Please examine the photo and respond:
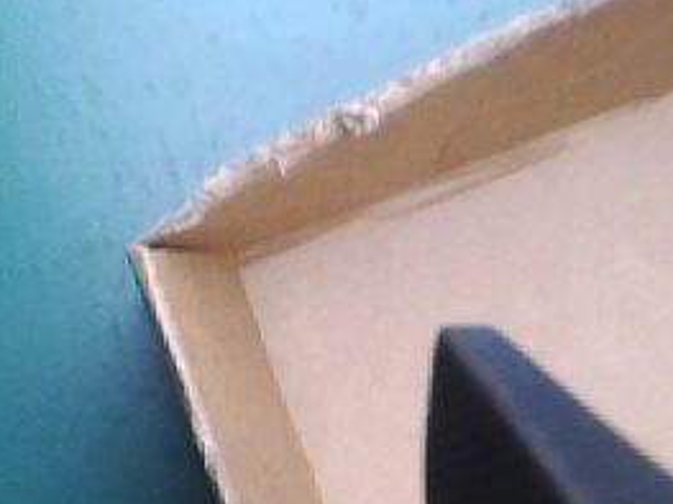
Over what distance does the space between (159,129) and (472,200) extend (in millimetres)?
90

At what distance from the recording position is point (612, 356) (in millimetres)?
355

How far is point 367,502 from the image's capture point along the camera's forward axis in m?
0.350

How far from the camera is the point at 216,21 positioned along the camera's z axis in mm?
366

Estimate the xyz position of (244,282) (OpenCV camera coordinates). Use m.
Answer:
(-0.025, 0.009, 0.352)

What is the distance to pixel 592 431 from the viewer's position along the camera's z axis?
102 mm

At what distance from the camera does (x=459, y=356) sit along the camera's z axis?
11.4cm

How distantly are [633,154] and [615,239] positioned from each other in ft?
0.078

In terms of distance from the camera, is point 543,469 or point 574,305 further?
point 574,305

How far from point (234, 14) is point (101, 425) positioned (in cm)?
12.4

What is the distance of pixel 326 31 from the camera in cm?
36.7

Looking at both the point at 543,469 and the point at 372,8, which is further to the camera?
the point at 372,8

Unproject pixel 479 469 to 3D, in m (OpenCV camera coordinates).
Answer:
(0.011, 0.017, 0.107)

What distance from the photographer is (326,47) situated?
36.7 cm

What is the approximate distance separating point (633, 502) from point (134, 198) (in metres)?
0.282

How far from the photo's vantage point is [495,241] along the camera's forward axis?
0.357 metres

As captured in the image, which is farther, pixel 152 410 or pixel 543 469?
pixel 152 410

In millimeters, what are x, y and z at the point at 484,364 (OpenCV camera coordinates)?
(12, 9, 112)

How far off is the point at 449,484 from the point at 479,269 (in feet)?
0.796

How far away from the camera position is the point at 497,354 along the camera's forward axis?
0.116m

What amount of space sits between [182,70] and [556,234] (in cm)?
11.3
